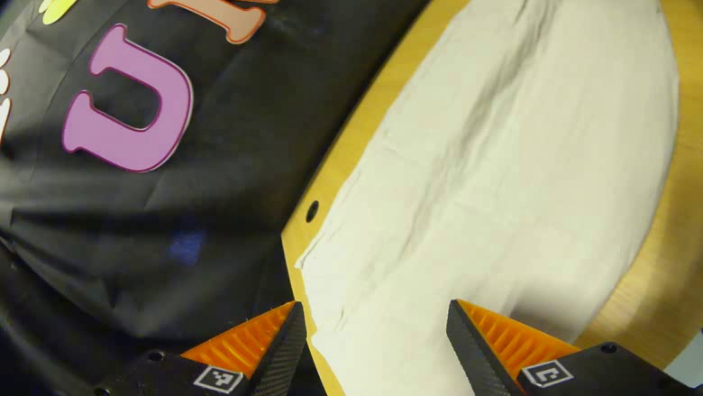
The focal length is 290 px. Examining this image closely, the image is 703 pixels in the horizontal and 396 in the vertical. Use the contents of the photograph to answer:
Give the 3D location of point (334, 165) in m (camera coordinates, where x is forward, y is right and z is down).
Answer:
(0.652, -0.039, -0.084)

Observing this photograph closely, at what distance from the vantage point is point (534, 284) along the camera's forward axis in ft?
0.514

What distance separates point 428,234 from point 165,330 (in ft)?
2.216

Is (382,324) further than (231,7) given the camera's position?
No

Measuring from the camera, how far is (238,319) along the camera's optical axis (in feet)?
2.079

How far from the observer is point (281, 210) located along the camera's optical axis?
27.60 inches

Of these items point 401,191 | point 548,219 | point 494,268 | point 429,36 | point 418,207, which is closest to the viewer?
point 548,219

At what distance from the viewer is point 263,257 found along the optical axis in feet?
2.281

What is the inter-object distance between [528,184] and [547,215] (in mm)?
36

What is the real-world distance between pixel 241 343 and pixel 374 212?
0.313 metres

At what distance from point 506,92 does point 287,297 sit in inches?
27.89

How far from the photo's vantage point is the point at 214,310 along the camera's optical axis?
0.601 metres

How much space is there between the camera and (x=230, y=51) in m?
0.477

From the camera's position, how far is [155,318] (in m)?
0.518

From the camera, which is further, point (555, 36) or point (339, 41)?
point (339, 41)

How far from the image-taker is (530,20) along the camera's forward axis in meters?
0.241

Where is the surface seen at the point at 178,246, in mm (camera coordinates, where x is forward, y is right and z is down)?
(569, -397, 130)

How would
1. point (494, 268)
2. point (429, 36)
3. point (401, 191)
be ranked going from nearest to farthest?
point (494, 268), point (401, 191), point (429, 36)

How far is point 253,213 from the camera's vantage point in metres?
0.661

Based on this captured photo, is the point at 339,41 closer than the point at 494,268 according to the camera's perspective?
No

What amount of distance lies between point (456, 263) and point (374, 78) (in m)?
0.582

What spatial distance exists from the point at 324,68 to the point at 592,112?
55.8 centimetres

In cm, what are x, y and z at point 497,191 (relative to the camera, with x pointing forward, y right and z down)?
(22.1, 12.3, -0.5)
